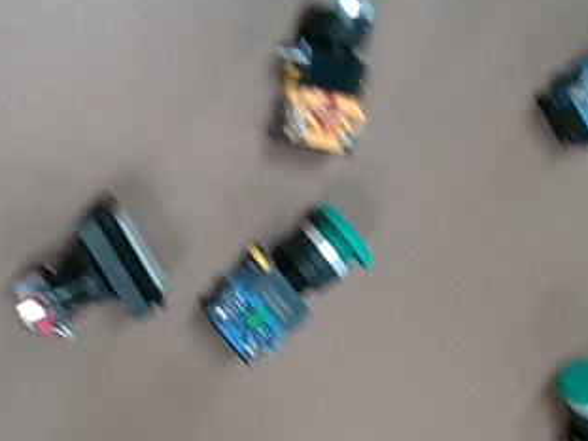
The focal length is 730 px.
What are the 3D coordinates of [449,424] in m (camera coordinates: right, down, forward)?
(0.086, 0.115, 0.417)

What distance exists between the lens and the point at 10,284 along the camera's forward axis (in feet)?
1.05

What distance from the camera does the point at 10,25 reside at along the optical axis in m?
0.30

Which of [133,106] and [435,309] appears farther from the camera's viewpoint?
[435,309]

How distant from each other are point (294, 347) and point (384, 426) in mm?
75

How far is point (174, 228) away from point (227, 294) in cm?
4.1

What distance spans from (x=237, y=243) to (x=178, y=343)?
0.06 m

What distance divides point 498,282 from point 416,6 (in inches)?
5.98

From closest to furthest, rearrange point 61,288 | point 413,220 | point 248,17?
1. point 61,288
2. point 248,17
3. point 413,220

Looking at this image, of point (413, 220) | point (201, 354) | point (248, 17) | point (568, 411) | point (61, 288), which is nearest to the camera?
point (61, 288)

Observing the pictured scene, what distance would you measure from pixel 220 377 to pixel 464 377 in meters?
0.14

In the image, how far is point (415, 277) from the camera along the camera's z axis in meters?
0.39

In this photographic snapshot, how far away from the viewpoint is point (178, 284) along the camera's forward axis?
1.139ft

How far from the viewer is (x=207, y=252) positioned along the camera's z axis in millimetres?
348

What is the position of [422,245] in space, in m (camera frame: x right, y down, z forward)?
(0.065, 0.013, 0.386)

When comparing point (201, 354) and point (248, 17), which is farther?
point (201, 354)

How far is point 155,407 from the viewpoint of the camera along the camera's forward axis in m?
0.36

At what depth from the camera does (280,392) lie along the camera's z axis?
0.38 meters

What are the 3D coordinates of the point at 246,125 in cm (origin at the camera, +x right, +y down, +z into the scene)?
(-2.3, -4.3, 34.2)

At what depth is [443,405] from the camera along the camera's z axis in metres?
0.41

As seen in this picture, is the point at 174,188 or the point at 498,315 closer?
the point at 174,188

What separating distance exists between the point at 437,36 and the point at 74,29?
0.560 feet

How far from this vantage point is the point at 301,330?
0.37 m
